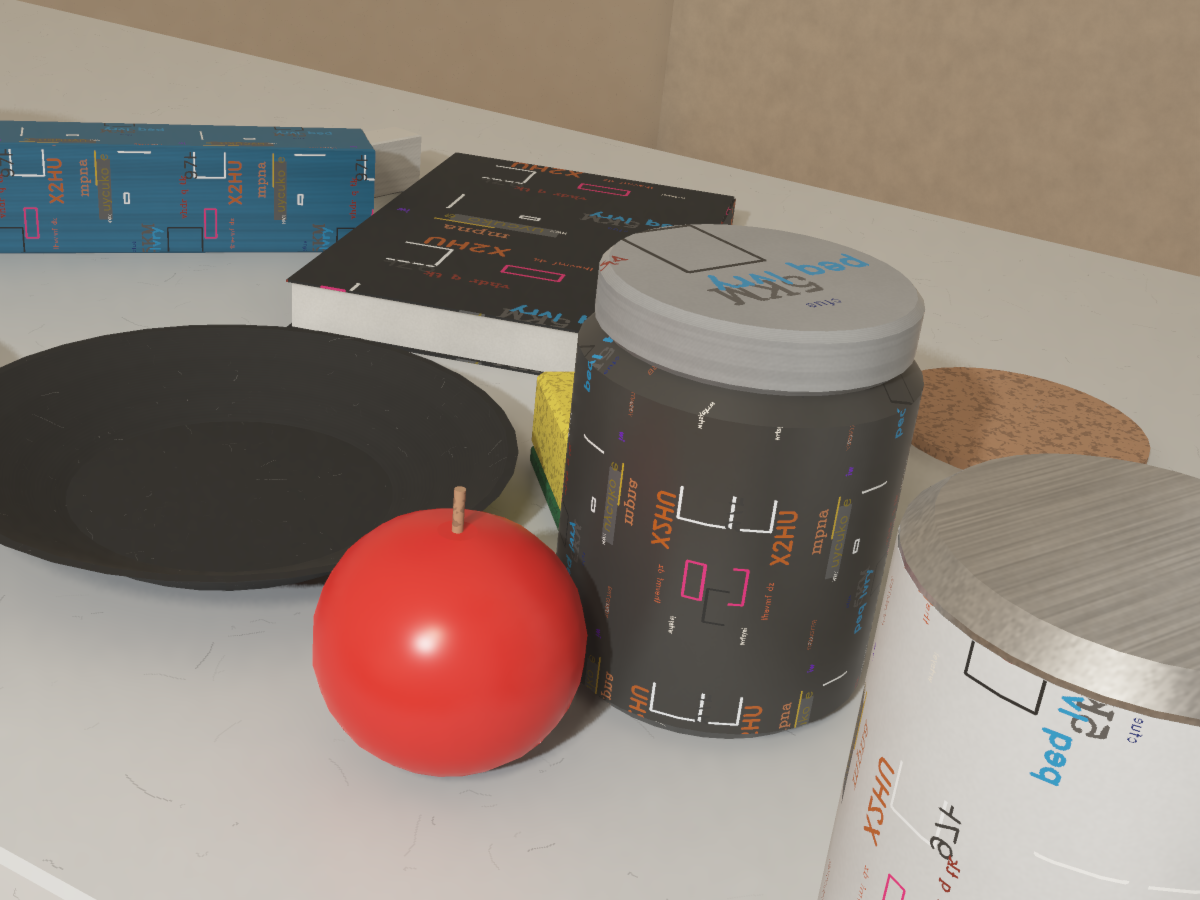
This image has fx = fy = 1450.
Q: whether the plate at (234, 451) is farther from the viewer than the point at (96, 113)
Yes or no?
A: No
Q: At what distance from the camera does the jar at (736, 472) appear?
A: ~0.311 m
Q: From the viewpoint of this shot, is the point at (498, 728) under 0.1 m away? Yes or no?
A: No
